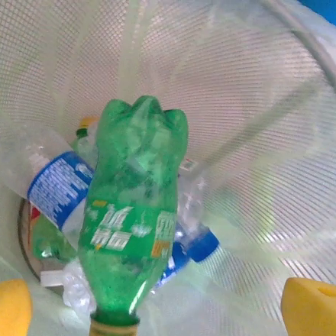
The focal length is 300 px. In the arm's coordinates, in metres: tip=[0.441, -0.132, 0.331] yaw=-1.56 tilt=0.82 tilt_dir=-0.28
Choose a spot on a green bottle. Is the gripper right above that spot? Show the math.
Green bottle: at (131, 221)
Where the gripper would land: (121, 291)
Error right in the picture ≈ 0.003 m
Error up in the picture ≈ 0.033 m
Picture right, in the arm's axes = (cos(yaw), sin(yaw)) = (cos(-1.56), sin(-1.56)) = (0.011, -1.000)
Picture up, in the arm's axes = (-sin(yaw), cos(yaw)) = (1.000, 0.011)
Move = error right × picture right + error up × picture up = 0.003 × (0.011, -1.000) + 0.033 × (1.000, 0.011) = (0.033, -0.003) m
Target = tip + move = (0.441, -0.132) + (0.033, -0.003) = (0.474, -0.135) m
Length of the move = √(0.033² + (-0.003)²) = 0.033 m
Lined up (within 0.02 m)? 0.033 ≥ 0.02, so no
